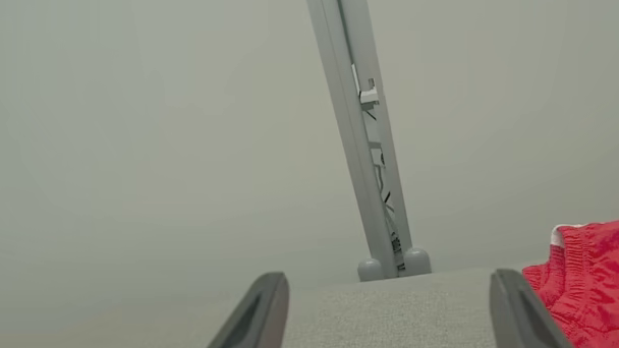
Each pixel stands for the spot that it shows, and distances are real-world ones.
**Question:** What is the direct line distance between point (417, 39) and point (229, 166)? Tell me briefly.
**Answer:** Estimated: 0.317 metres.

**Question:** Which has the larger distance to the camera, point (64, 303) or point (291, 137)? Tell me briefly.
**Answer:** The more distant is point (64, 303).

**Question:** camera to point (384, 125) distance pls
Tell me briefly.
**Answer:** About 0.701 metres.

